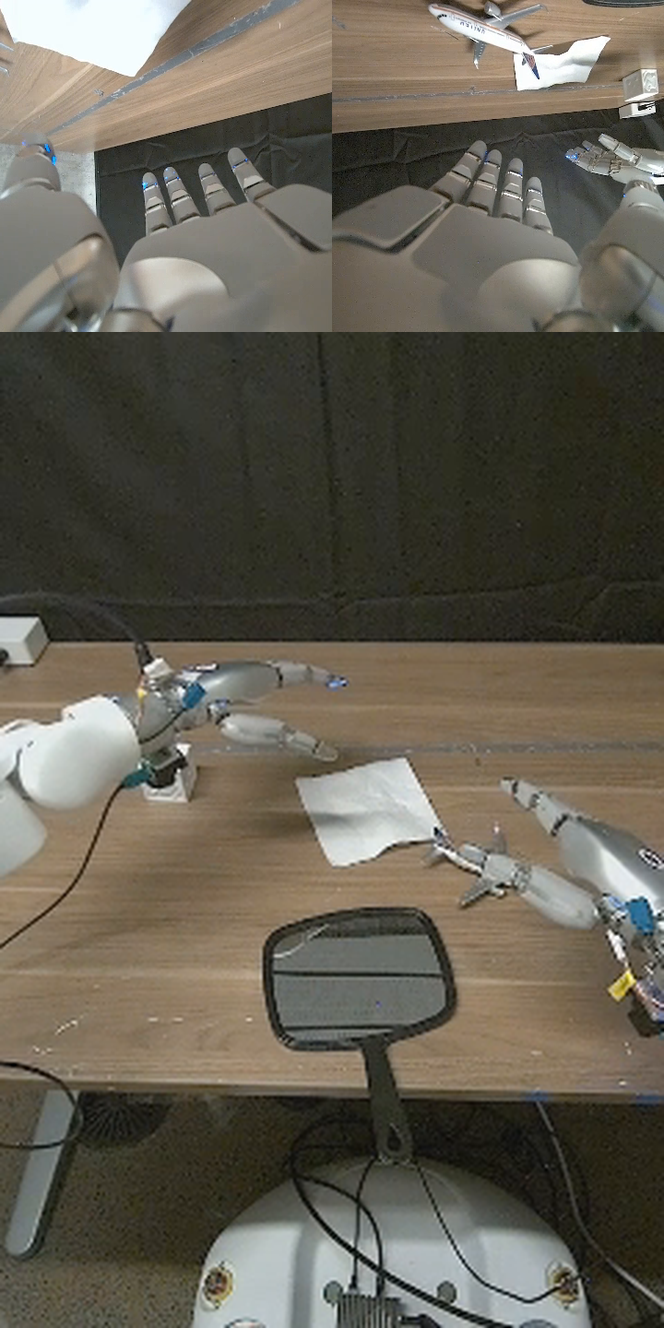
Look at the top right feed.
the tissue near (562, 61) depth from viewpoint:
34.8 cm
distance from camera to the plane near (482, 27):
22.4 cm
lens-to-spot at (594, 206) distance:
79.3 cm
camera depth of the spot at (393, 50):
28.1 cm
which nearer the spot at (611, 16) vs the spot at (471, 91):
the spot at (611, 16)
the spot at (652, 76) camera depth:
44.2 cm
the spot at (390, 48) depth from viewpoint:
27.7 cm
